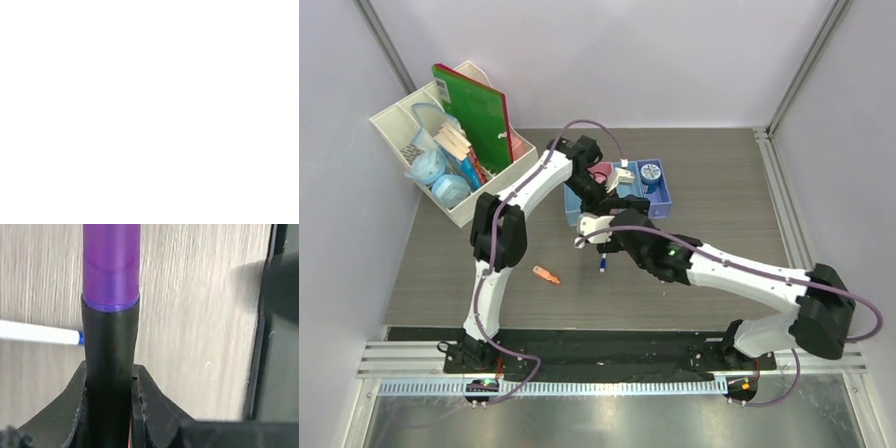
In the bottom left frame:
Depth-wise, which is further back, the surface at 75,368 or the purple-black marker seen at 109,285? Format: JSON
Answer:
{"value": "surface at 75,368"}
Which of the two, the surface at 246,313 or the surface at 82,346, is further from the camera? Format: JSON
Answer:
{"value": "surface at 246,313"}
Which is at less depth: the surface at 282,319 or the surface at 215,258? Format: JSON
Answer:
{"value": "surface at 282,319"}
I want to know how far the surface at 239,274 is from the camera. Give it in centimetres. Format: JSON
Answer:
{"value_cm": 33.9}
